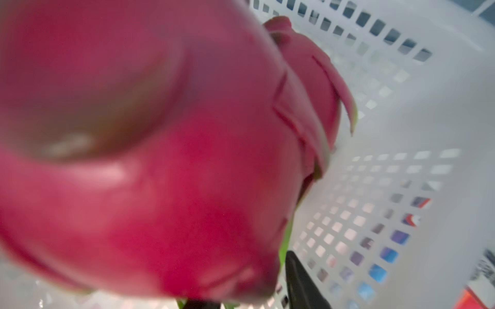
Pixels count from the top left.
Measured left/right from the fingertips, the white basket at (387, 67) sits 10 centimeters to the right.
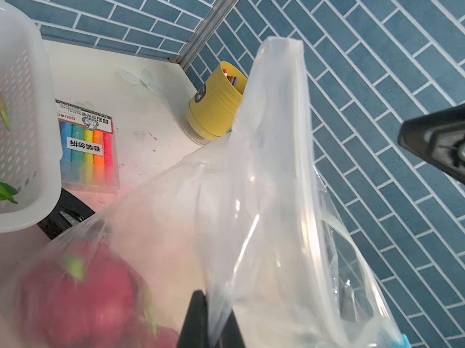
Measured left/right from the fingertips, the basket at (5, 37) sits 24 centimeters to the left.
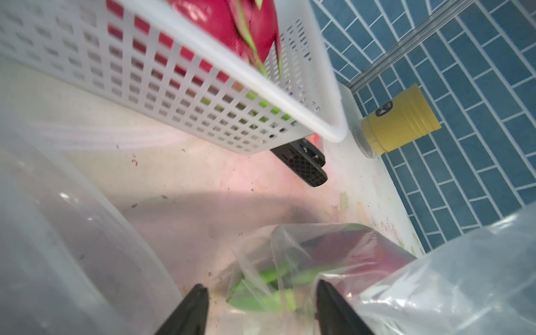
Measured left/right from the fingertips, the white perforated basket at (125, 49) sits 8 centimeters to the left.
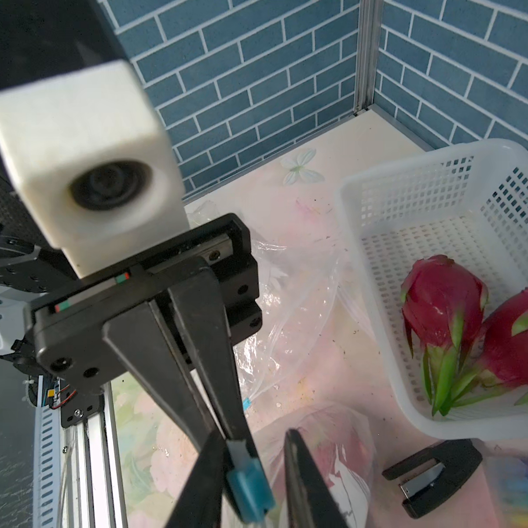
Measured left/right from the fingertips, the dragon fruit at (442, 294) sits 23 centimeters to the right.
